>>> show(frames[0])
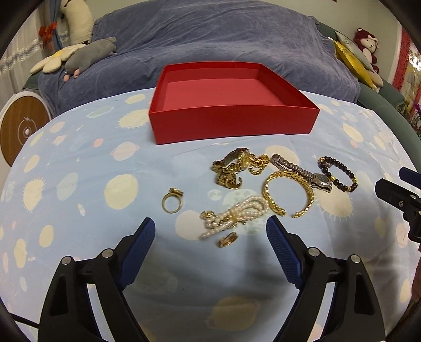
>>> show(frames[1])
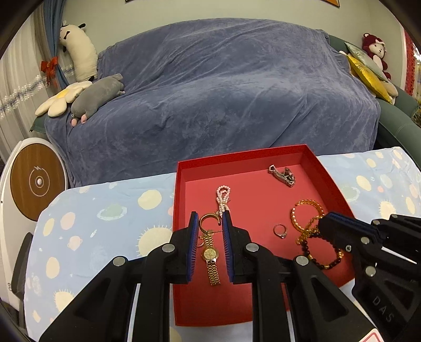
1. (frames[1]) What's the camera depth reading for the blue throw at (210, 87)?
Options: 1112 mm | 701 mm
701 mm
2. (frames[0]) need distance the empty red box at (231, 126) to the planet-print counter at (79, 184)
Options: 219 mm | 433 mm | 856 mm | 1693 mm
219 mm
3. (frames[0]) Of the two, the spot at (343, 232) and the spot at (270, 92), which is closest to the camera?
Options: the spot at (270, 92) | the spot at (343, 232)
the spot at (343, 232)
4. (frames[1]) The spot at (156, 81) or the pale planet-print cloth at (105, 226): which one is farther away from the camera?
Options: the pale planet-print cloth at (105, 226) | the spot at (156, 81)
the spot at (156, 81)
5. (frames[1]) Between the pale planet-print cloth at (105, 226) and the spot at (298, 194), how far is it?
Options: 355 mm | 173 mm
355 mm
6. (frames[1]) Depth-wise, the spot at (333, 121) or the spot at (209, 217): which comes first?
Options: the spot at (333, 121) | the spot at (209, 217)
the spot at (209, 217)
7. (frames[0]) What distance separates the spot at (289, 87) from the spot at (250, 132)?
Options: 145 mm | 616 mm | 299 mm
145 mm
